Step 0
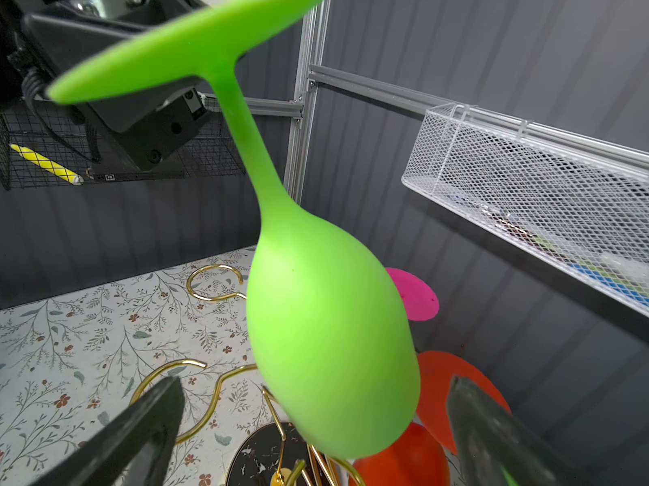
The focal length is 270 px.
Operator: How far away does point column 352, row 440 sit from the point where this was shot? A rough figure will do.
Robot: 12cm
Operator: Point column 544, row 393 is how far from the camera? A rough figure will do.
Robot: 47cm
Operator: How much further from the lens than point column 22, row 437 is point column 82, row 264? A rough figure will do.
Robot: 24cm
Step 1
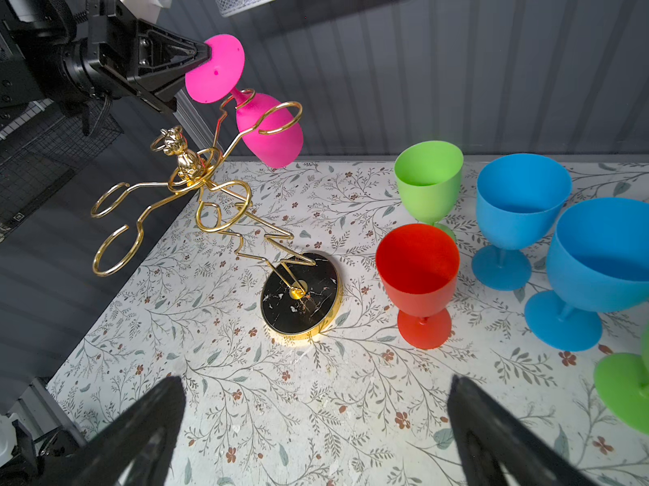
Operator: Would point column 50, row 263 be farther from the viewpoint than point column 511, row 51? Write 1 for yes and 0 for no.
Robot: 1
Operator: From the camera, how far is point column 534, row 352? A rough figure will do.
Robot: 35cm
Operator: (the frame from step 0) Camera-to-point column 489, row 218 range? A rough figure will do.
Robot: 38cm
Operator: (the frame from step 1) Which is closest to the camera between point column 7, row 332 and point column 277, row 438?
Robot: point column 277, row 438
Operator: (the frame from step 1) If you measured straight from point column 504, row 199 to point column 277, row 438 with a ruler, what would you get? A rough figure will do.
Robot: 43cm
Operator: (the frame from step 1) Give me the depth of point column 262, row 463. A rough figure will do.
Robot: 38cm
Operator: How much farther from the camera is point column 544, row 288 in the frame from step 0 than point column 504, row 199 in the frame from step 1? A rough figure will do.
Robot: 9cm
